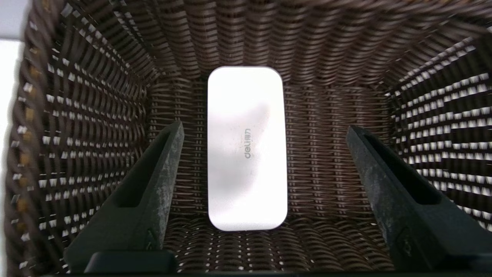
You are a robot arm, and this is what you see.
Edge to edge, the white deli-branded gadget spans 6.2 cm.
Judging from the image, the white deli-branded gadget is about 13.2 cm long.
In camera coordinates, the white deli-branded gadget has a depth of 19.5 cm.
